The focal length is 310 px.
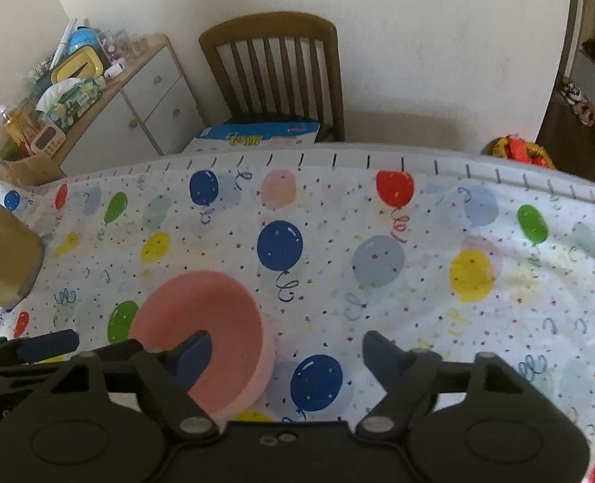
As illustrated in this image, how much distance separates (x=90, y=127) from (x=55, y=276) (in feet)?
1.39

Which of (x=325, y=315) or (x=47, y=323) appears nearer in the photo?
(x=325, y=315)

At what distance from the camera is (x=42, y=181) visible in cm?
49.8

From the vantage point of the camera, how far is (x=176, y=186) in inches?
14.16

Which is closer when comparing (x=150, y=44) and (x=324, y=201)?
(x=324, y=201)

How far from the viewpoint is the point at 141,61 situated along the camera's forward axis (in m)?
0.72

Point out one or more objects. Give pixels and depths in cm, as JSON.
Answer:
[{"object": "cluttered sideboard", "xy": [137, 102], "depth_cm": 72.2}, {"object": "balloon tablecloth", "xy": [420, 272], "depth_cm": 25.0}]

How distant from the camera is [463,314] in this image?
0.731ft

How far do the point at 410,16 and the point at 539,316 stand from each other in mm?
860

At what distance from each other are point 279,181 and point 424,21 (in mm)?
776

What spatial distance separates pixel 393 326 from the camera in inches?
9.08

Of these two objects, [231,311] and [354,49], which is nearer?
[231,311]

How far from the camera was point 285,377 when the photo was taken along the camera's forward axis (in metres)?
0.22

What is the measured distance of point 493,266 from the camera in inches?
9.40

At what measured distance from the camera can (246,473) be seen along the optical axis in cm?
4.1

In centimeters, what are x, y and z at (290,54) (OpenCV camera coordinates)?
(-1.8, -56.7, 80.8)

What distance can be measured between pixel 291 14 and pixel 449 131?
0.68m

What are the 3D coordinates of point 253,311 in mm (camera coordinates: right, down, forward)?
(-29, 47, 203)
